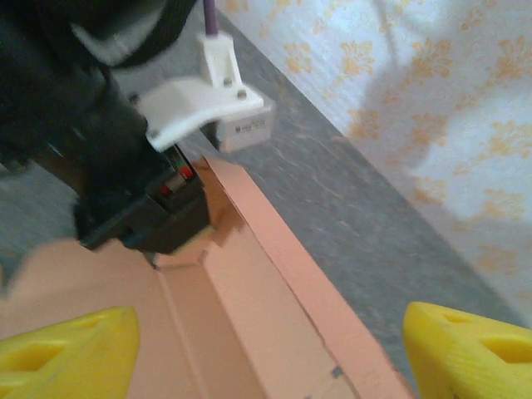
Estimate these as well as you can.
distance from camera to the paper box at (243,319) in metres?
0.27 m

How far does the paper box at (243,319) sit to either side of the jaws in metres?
0.02 m to the left

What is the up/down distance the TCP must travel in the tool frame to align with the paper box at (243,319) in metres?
0.14 m down

